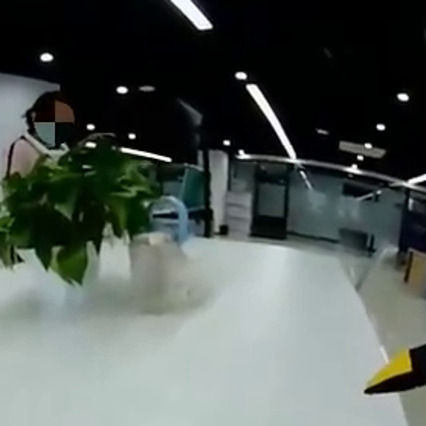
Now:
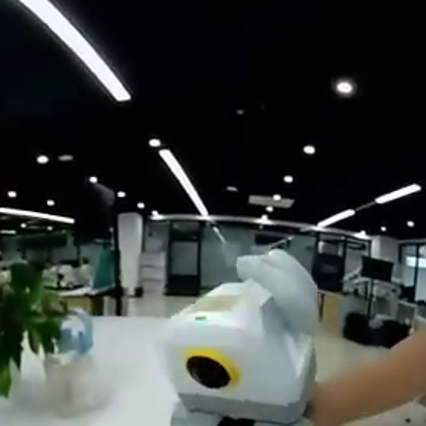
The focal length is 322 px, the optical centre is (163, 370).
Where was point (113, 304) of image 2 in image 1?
[201, 228]
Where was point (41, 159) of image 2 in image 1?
[121, 89]
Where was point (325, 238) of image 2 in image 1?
[415, 196]
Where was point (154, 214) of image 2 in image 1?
[241, 153]
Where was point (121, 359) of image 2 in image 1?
[214, 269]
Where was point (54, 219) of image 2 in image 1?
[135, 153]
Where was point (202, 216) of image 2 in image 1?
[290, 158]
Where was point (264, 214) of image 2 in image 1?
[355, 163]
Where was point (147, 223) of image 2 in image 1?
[232, 163]
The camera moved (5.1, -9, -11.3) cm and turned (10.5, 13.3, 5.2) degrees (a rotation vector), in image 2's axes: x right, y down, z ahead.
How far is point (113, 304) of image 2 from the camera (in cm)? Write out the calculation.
Match in image 1: (201, 228)
Lens distortion: too large to triangulate
Estimated depth: about 213.2 cm
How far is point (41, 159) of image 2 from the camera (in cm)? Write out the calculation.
Match in image 1: (121, 89)
Lens distortion: too large to triangulate
Estimated depth: about 333.8 cm
